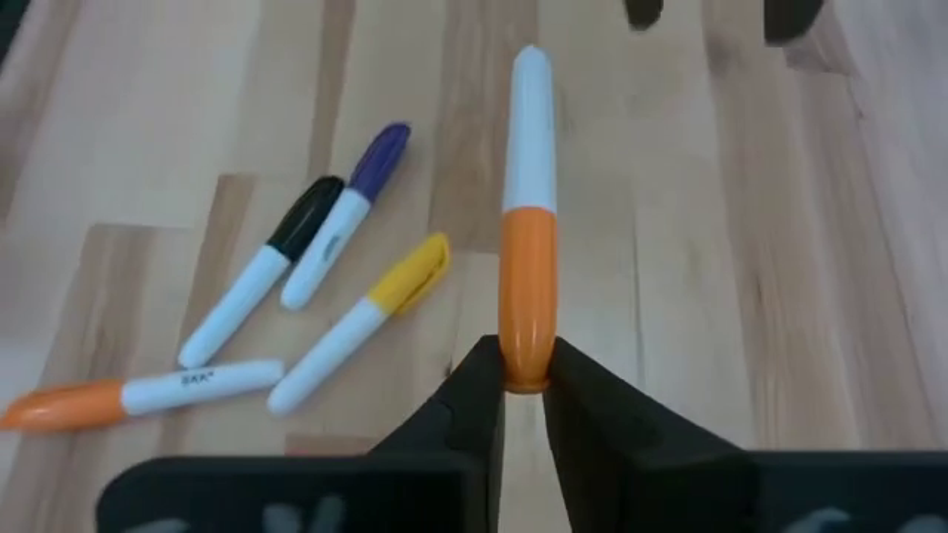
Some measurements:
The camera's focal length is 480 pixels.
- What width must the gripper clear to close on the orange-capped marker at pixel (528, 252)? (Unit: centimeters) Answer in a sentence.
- The orange-capped marker at pixel (528, 252) is approximately 1.1 centimetres in width.
